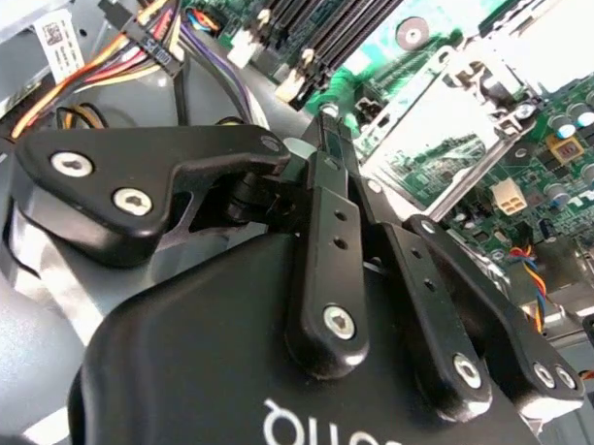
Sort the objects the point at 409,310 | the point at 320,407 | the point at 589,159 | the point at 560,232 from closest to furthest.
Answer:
1. the point at 320,407
2. the point at 409,310
3. the point at 589,159
4. the point at 560,232

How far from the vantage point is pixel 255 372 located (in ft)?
0.205

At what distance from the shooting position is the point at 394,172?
0.620 feet

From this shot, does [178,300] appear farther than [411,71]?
No

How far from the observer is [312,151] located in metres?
0.137

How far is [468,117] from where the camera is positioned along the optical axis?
162 mm

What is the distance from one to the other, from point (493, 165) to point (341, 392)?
6.03 inches

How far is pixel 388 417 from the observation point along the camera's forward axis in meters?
0.068

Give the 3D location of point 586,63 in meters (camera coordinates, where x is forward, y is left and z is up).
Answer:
(0.140, -0.106, 0.058)

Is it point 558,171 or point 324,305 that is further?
point 558,171

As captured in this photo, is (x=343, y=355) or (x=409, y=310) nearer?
(x=343, y=355)

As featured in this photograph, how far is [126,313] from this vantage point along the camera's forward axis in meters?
0.061

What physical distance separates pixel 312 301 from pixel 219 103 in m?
0.138

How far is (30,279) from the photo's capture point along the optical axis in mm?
82

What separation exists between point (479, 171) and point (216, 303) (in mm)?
141

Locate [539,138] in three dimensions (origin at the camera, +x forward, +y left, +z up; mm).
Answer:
(169, -107, 37)

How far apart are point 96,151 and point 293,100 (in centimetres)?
8.9

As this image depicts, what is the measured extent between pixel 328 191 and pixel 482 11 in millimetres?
93

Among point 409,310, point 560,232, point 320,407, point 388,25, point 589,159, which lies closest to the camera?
point 320,407

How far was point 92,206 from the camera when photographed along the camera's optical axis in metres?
0.070

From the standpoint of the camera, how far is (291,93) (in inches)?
5.69

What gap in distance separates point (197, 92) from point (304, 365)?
0.487 feet

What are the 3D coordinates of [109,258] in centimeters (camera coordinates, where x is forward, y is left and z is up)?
(7.4, 3.7, -0.7)
